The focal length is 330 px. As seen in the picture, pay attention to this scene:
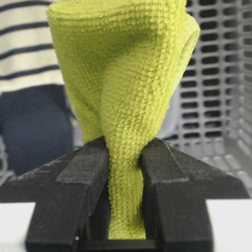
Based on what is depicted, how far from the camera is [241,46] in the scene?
1.242 feet

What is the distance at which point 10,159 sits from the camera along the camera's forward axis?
35.7 centimetres

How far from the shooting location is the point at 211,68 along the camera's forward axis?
0.41 meters

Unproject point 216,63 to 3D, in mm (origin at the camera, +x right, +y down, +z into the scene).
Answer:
(111, -77, 408)

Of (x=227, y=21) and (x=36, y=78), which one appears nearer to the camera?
(x=36, y=78)

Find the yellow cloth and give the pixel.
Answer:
(124, 78)

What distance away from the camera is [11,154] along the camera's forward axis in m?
0.36

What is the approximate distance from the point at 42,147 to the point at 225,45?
247 millimetres

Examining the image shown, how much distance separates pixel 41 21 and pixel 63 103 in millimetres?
96

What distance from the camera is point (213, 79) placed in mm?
419

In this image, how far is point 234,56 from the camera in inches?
15.77

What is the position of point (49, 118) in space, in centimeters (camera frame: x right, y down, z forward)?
(-8.0, -0.7, 35.0)

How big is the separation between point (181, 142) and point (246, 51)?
5.49 inches

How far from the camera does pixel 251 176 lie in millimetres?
371

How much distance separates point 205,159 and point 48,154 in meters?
0.20

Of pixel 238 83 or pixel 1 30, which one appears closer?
pixel 1 30

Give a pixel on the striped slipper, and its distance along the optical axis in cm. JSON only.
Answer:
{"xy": [8, 47], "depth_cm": 28.0}

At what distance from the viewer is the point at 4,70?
28.7 centimetres

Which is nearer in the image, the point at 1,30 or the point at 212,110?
the point at 1,30
